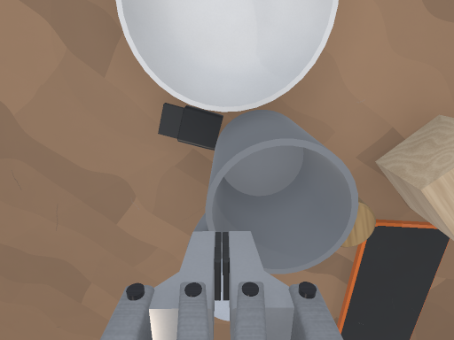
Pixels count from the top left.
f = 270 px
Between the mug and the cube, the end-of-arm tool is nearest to the mug.
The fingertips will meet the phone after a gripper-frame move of 0.144 m to the right, 0.104 m down and 0.096 m forward.
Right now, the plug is 0.104 m from the gripper tips.
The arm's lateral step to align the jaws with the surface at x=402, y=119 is 0.129 m to the right.
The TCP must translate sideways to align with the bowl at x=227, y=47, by 0.004 m to the right.
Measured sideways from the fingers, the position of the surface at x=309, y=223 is 0.050 m to the right.
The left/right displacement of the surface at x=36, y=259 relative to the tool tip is 0.161 m to the left.
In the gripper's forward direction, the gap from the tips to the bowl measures 0.104 m.
